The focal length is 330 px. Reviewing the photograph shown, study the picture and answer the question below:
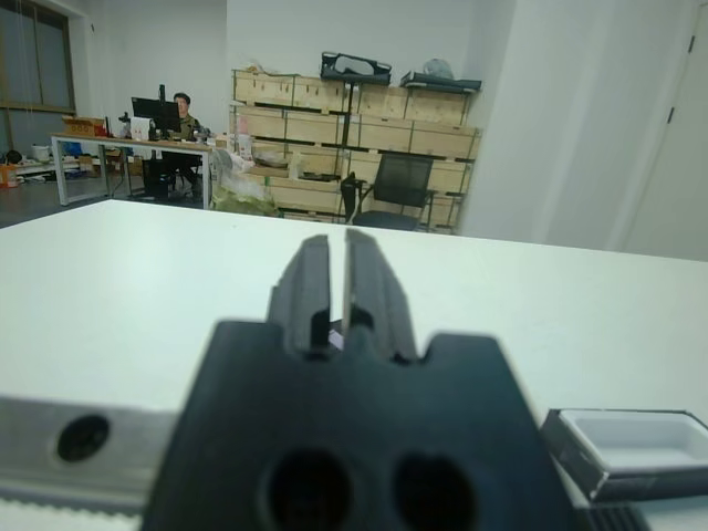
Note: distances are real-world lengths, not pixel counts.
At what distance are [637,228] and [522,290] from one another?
2612 mm

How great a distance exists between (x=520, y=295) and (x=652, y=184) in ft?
8.70

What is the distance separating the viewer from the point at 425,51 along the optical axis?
2907mm

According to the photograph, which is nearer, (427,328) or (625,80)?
(427,328)

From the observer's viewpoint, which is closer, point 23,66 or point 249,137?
point 249,137

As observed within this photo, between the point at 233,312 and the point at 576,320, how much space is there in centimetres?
39.2

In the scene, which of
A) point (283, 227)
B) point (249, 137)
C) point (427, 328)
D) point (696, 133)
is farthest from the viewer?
point (249, 137)

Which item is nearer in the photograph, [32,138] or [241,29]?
[241,29]

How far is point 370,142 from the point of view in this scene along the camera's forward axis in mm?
2889

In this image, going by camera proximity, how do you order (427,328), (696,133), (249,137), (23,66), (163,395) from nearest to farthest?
(163,395), (427,328), (696,133), (249,137), (23,66)

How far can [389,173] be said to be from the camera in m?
2.61

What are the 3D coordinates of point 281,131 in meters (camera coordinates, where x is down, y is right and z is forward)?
(-1.236, -0.503, 2.955)

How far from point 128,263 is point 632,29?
10.203 ft

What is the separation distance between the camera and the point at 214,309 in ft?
1.08

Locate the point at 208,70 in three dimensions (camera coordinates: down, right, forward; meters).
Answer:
(-2.322, -1.512, 3.823)

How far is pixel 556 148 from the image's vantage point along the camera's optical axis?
2347mm

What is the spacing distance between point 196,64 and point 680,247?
4777 millimetres

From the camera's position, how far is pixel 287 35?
2.90 metres

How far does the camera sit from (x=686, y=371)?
30.0 centimetres

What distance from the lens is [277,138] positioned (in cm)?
297.2

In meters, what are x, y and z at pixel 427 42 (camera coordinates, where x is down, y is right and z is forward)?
(-1.998, 0.804, 2.883)

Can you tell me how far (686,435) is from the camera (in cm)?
20.3

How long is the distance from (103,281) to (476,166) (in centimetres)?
277.2
